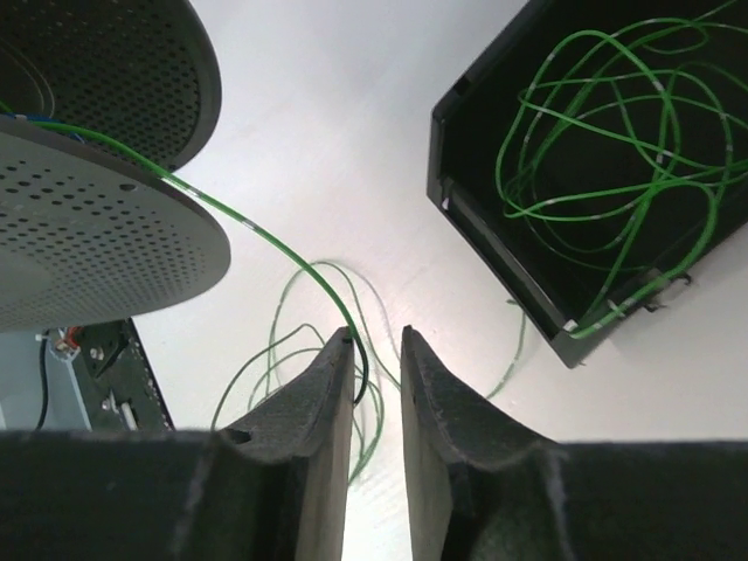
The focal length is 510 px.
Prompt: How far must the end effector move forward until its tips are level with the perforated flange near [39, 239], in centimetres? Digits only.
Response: 0.7

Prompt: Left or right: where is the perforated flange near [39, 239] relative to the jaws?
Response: left

